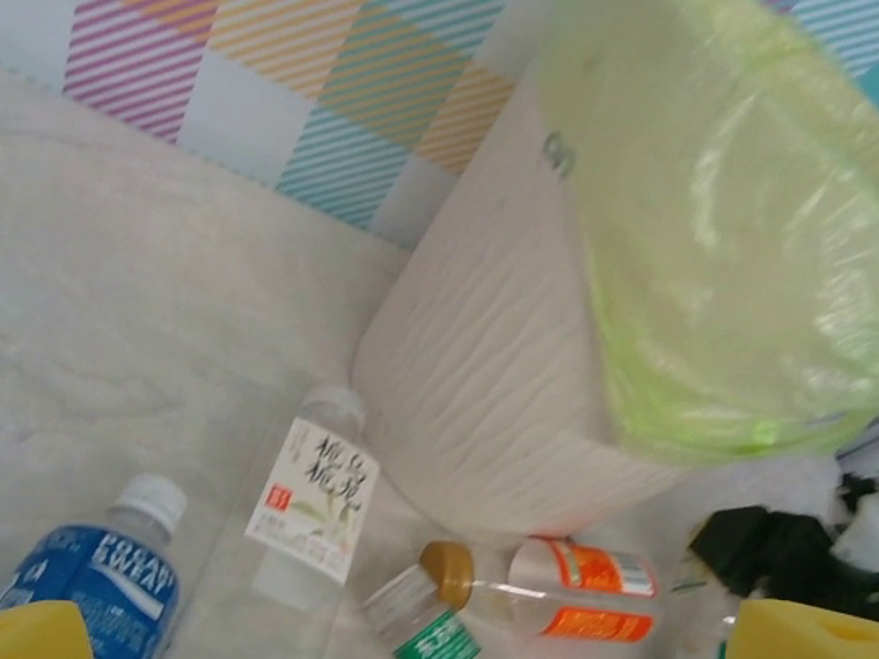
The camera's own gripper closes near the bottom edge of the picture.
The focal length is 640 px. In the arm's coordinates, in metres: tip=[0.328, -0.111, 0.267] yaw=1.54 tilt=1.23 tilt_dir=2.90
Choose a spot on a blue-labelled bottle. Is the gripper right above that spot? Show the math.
Blue-labelled bottle: at (97, 588)
Where the gripper would land: below the picture
Offset right in the picture ≈ -0.030 m
Offset up in the picture ≈ 0.072 m
Picture right, in the arm's axes = (cos(yaw), sin(yaw)) = (cos(1.54), sin(1.54)) = (0.031, 1.000)
Picture up, in the arm's axes = (-sin(yaw), cos(yaw)) = (-1.000, 0.031)
Move = offset right · picture right + offset up · picture up = -0.030 · (0.031, 1.000) + 0.072 · (-1.000, 0.031) = (-0.073, -0.028) m
Goal = tip + move = (0.328, -0.111) + (-0.073, -0.028) = (0.255, -0.139) m
Distance to move = √((-0.073)² + (-0.028)²) = 0.078 m
Lined up (within 0.02 m)? 0.078 ≥ 0.02, so no
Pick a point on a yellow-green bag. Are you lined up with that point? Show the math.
Yellow-green bag: at (739, 229)
Where the gripper would land: below the picture
Offset right in the picture ≈ 0.122 m
Offset up in the picture ≈ 0.157 m
Picture right, in the arm's axes = (cos(yaw), sin(yaw)) = (cos(1.54), sin(1.54)) = (0.031, 1.000)
Picture up, in the arm's axes = (-sin(yaw), cos(yaw)) = (-1.000, 0.031)
Move = offset right · picture right + offset up · picture up = 0.122 · (0.031, 1.000) + 0.157 · (-1.000, 0.031) = (-0.153, 0.127) m
Goal = tip + move = (0.328, -0.111) + (-0.153, 0.127) = (0.175, 0.016) m
Distance to move = √((-0.153)² + 0.127²) = 0.199 m
Lined up (within 0.02 m)? 0.199 ≥ 0.02, so no
